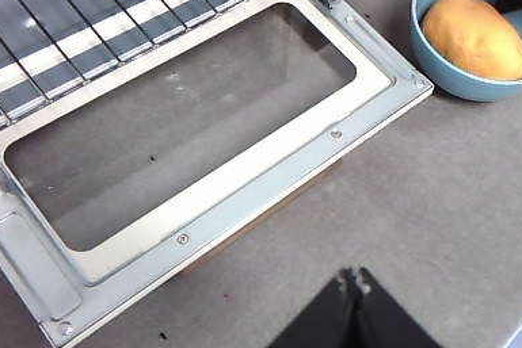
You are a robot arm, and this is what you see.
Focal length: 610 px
Which side of the frame should the arm head for if it wants to touch the potato: left or right?
=> Right.
If the potato is the target, is a rightward correction in the camera view the wrong move?
=> No.
